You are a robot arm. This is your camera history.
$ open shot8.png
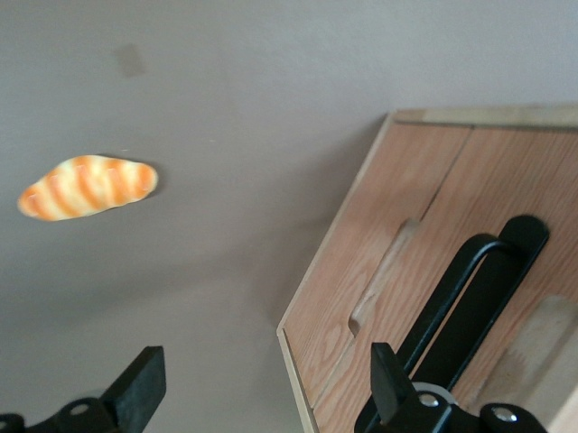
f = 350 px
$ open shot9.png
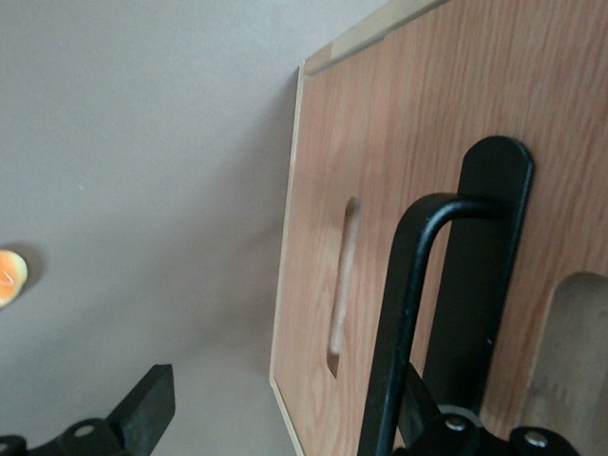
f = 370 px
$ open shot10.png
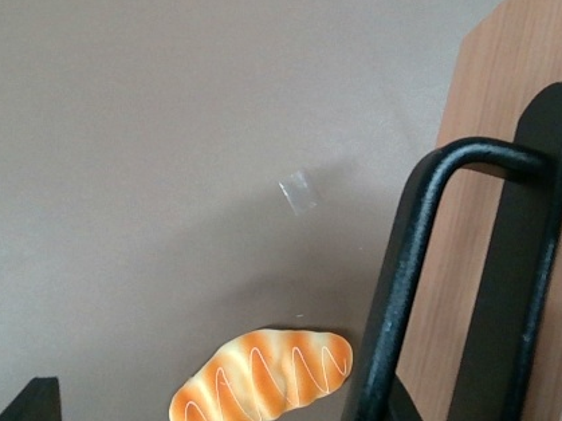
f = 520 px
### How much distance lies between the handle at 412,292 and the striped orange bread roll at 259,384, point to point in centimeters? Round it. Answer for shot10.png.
Close to 26 cm.

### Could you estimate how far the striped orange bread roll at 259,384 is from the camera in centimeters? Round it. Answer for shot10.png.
Roughly 37 cm from the viewpoint.

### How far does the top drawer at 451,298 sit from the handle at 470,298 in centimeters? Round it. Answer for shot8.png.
~3 cm

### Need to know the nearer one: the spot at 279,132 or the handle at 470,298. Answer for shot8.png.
Closer: the handle at 470,298

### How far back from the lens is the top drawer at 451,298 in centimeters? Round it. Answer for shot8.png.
Depth: 21 cm.

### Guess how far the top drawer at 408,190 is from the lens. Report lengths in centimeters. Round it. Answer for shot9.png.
That's 18 cm.

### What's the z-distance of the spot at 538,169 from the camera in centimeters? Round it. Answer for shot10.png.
About 15 cm from the camera.

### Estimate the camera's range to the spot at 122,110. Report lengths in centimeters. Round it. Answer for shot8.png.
Roughly 38 cm from the viewpoint.

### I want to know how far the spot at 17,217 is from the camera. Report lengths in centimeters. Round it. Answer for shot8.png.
Maybe 39 cm.

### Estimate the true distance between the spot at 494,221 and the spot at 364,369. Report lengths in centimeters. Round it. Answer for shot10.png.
I'd say 7 cm.

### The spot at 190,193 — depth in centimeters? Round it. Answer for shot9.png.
About 34 cm.

